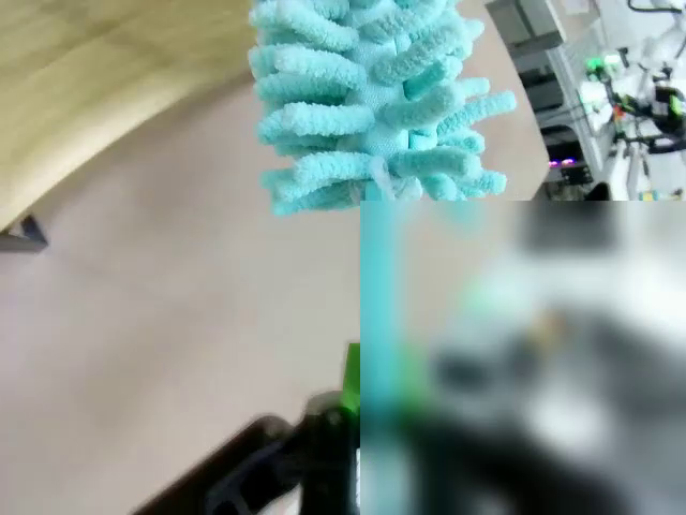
Operator: How much distance separates the camera from the wooden board at x=86, y=75?
Robot: 129mm.
Operator: Which sits in front relative to the camera, the spot at x=220, y=366 or the duster at x=369, y=97?
Robot: The duster at x=369, y=97.
Operator: distance from camera to the spot at x=30, y=90?
Robot: 114mm.
